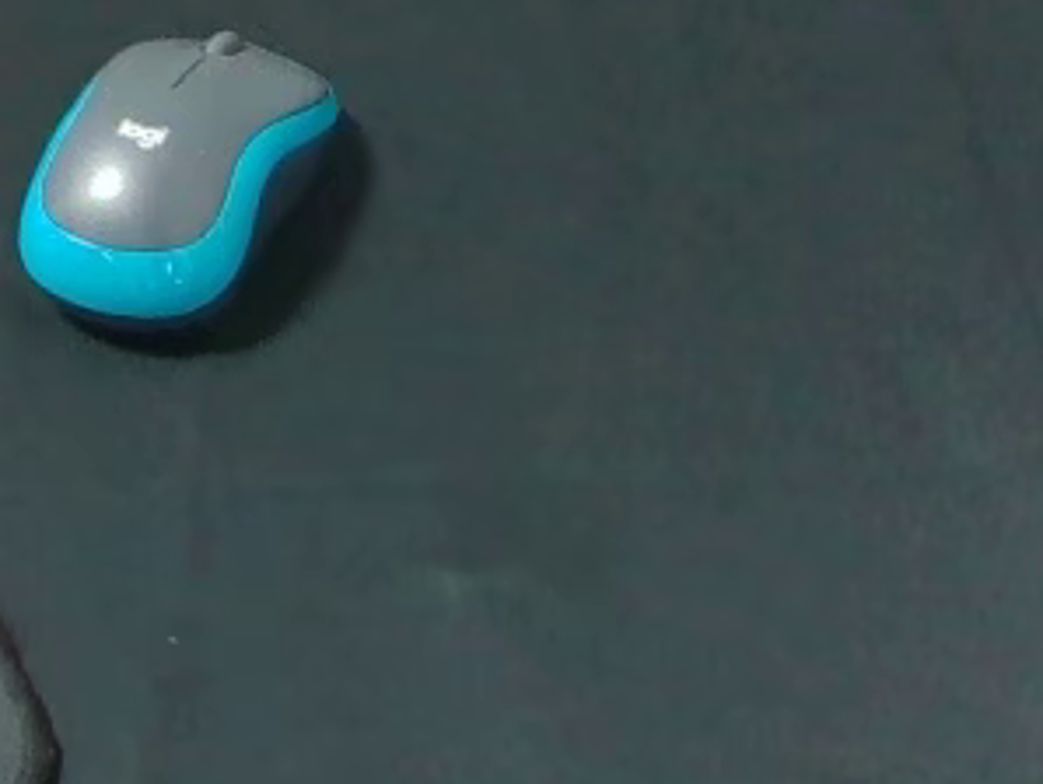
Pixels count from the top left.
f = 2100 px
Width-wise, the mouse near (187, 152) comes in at 0.057 meters.
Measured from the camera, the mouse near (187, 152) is 0.488 meters away.
